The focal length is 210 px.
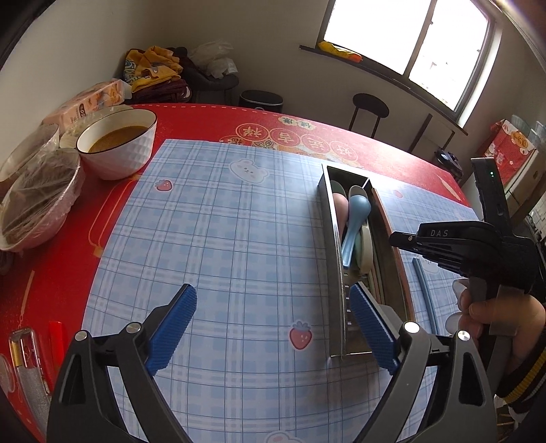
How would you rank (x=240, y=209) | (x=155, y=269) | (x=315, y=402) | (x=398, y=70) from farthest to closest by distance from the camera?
(x=398, y=70) > (x=240, y=209) > (x=155, y=269) > (x=315, y=402)

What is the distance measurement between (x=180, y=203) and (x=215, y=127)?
0.236 meters

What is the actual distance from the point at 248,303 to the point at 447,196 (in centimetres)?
67.4

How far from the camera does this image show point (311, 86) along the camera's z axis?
3.334ft

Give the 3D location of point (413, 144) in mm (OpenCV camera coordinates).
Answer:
(1107, -643, 1272)

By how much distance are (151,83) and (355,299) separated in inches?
30.80

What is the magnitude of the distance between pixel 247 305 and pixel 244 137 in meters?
0.333

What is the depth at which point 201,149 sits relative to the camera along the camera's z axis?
351mm

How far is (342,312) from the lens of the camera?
177 mm

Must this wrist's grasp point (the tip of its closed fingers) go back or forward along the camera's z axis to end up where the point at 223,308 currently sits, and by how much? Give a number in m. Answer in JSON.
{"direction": "forward", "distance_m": 0.068}

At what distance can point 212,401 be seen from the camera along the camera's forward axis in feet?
0.452

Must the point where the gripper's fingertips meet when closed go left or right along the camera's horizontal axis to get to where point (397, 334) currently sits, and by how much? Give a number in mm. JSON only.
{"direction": "right", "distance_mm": 51}

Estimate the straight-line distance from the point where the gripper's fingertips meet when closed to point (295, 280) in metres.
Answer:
0.111

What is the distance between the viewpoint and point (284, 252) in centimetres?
25.6

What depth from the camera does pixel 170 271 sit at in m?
0.209

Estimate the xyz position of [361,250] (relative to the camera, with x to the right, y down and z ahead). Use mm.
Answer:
(118, 31, 257)

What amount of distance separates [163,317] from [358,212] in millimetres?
264

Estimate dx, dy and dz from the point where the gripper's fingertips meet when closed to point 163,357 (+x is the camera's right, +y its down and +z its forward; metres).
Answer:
(-0.043, 0.018, -0.066)

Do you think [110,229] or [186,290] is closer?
[186,290]

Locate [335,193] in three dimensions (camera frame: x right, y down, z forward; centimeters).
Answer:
(9.8, -5.1, 30.7)

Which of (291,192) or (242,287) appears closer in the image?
(242,287)

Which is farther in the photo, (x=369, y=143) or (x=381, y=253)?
(x=369, y=143)

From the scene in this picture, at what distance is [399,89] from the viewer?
957mm

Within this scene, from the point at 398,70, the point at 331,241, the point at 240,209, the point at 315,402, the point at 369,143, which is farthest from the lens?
the point at 398,70

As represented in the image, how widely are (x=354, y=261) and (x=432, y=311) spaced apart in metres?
0.163

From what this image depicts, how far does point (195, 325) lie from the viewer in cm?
18.1

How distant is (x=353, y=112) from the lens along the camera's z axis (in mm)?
1132
